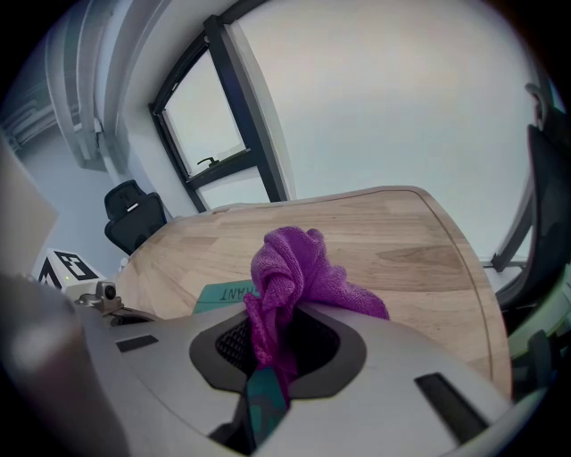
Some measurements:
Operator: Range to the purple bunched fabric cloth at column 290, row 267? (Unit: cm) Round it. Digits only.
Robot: 9
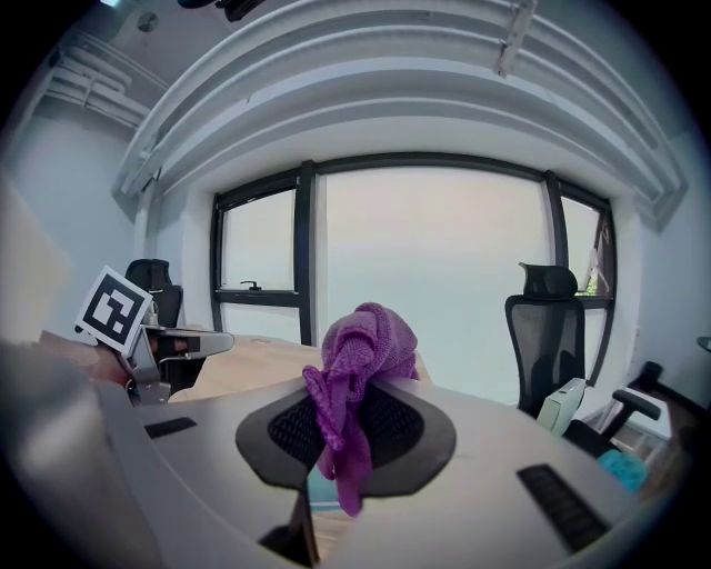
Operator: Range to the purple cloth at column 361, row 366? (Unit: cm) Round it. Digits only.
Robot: 9
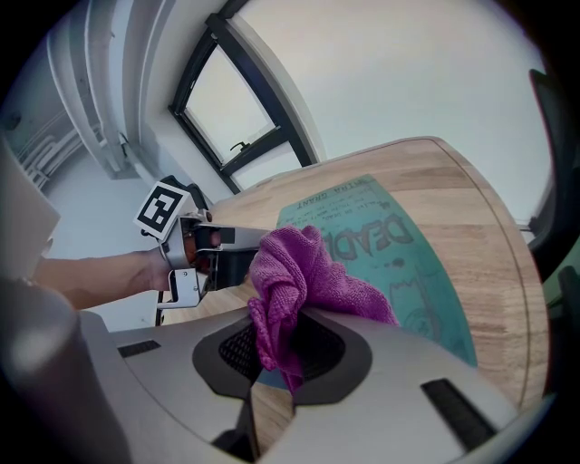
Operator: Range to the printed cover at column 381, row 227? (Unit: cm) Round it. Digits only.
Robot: 13
